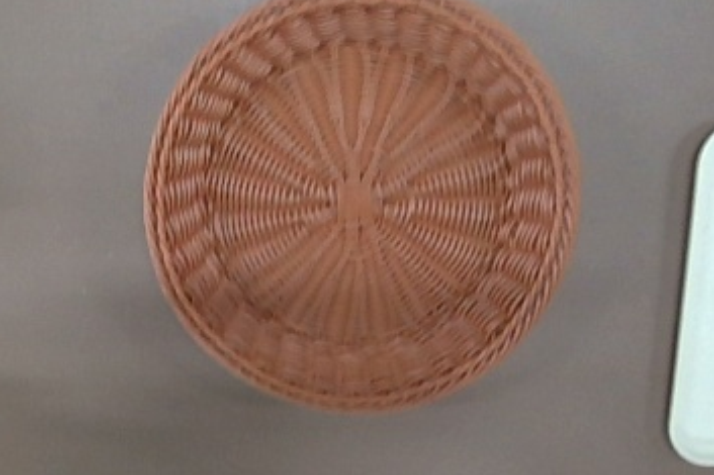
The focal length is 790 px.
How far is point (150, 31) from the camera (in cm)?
56.1
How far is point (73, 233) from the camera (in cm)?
60.3
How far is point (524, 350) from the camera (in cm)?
60.3
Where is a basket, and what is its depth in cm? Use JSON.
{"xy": [361, 207], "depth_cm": 57.2}
